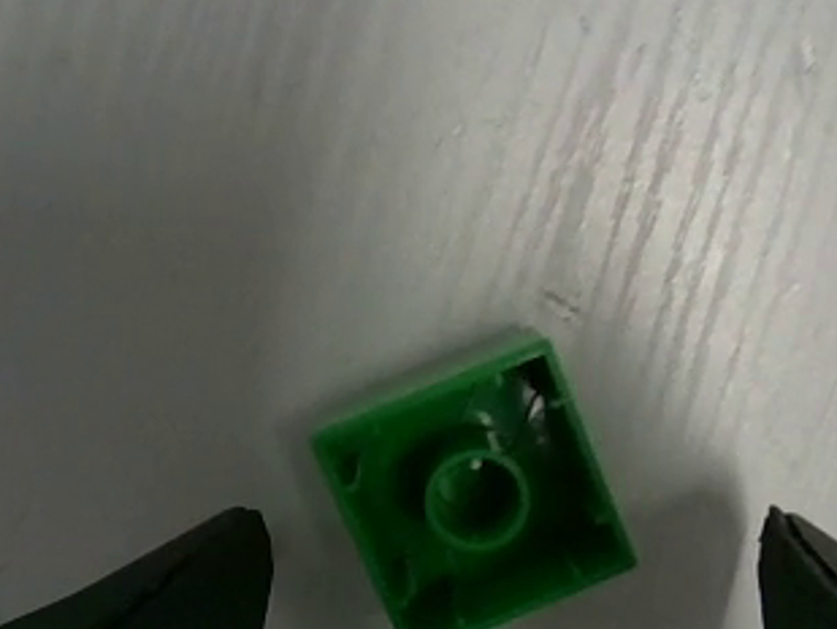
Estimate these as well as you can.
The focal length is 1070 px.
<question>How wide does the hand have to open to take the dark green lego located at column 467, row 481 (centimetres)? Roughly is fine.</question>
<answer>3 centimetres</answer>
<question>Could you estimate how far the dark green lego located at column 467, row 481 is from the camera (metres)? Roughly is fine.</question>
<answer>0.13 metres</answer>
